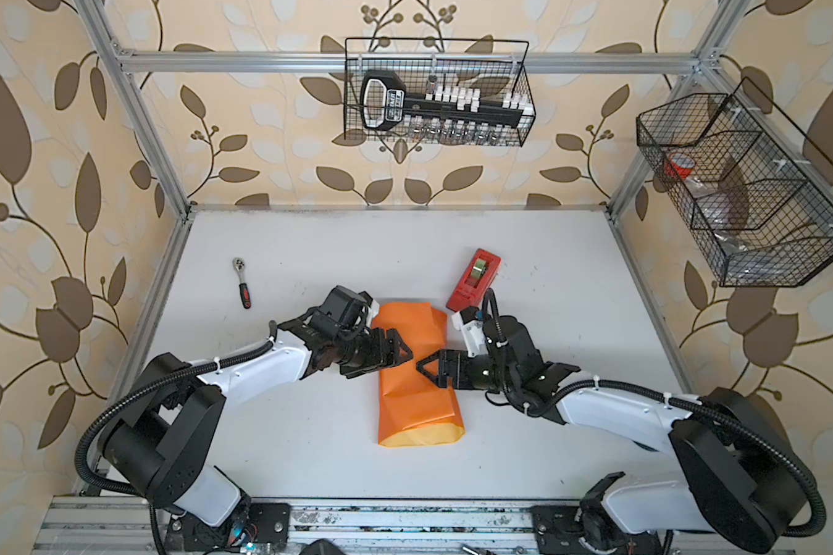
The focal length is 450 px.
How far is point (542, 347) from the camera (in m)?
0.975
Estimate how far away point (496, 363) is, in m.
0.719
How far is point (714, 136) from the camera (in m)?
0.860
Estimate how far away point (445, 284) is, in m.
1.057
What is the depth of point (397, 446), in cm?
84.6
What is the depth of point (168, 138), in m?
1.097
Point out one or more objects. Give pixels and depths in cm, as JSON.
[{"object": "small red-handled ratchet wrench", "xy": [238, 263], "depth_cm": 109.7}, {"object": "aluminium front rail", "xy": [346, 541], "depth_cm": 74.3}, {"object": "black socket set holder", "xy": [385, 104], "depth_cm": 85.7}, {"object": "red cap in basket", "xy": [680, 168], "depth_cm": 81.9}]
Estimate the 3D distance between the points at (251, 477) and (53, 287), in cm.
48.8
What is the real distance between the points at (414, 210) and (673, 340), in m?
0.684
